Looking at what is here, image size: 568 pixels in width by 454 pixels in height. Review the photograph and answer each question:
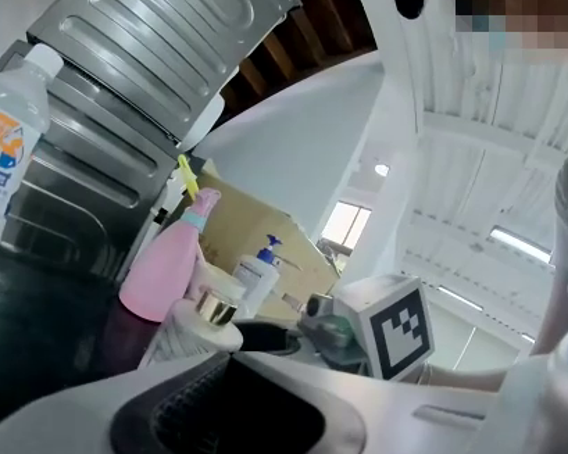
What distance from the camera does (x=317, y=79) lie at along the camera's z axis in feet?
5.84

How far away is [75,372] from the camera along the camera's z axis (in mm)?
79

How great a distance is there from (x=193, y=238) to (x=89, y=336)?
17.4 centimetres

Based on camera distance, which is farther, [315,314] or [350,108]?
[350,108]

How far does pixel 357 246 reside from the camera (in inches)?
76.76

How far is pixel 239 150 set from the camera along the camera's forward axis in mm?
1842

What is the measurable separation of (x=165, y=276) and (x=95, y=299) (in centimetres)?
9.4

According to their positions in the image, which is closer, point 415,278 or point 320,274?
point 415,278

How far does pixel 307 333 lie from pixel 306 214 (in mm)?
1099

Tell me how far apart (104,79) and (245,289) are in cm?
55.4

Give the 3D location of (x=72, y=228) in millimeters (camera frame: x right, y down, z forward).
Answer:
(-484, -10, 333)

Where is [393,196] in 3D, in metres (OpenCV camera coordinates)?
(1.051, -0.299, 1.998)

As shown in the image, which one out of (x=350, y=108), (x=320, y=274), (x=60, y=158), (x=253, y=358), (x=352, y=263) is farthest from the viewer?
(x=352, y=263)

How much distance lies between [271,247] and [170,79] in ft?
1.64

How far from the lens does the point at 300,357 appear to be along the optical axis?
0.438 ft

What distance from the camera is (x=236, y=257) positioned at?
0.56m

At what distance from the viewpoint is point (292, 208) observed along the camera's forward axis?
1.32 m

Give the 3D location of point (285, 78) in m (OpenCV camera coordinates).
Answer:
(0.065, -1.259, 1.638)

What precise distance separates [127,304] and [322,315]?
23.0cm

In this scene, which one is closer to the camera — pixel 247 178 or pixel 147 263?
pixel 147 263

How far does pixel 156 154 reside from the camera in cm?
46.7

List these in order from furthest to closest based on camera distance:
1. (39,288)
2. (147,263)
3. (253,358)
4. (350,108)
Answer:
(350,108) > (147,263) > (39,288) > (253,358)

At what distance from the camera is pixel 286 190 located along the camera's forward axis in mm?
1400
